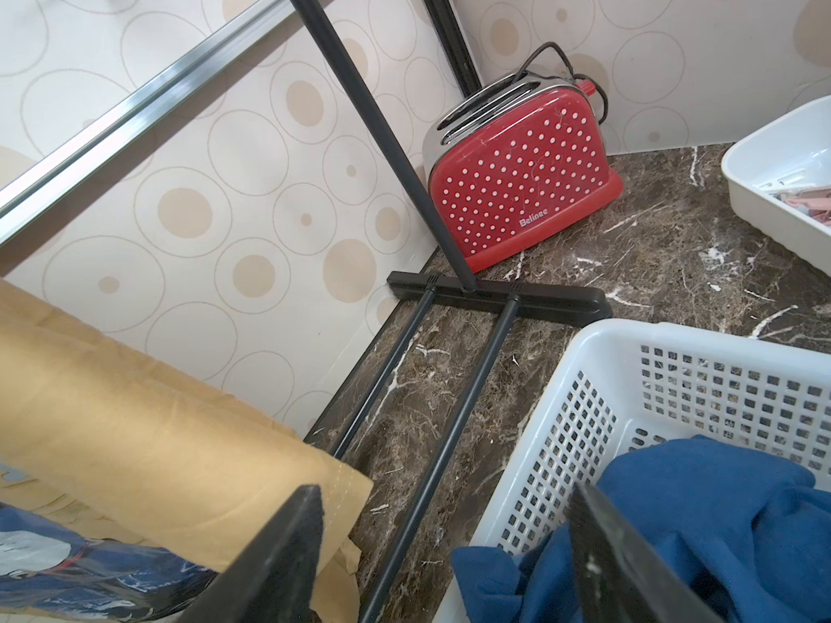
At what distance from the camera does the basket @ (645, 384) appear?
The camera is 33.5 centimetres from the basket @ (645, 384).

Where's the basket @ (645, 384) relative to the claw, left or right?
right

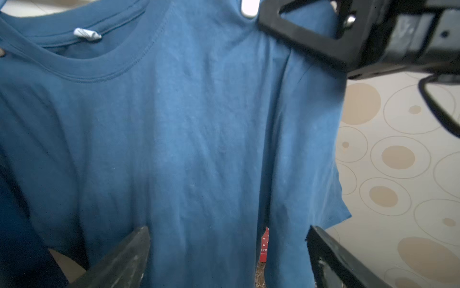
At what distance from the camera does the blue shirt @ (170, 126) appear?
The camera is 12.3 centimetres from the blue shirt @ (170, 126).

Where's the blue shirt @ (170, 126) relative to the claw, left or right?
left

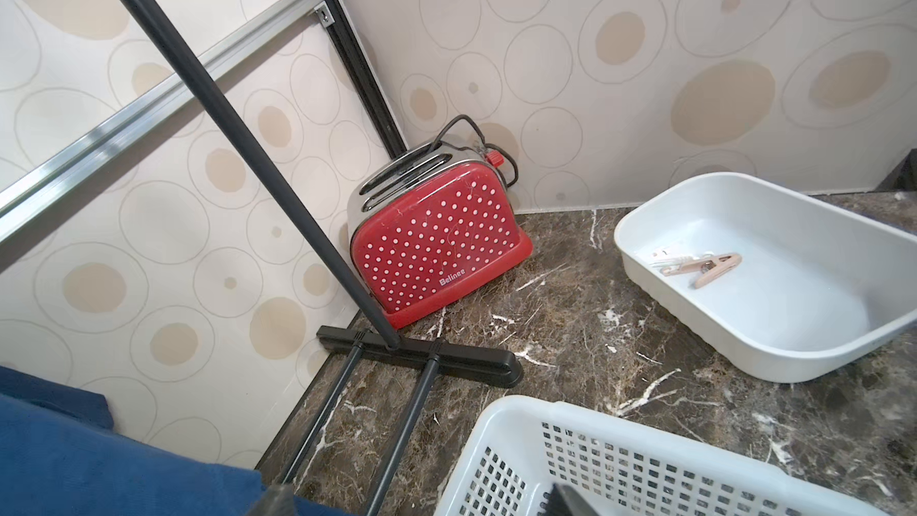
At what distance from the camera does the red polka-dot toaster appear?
The camera is 50.9 centimetres from the red polka-dot toaster.

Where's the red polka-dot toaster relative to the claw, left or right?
right

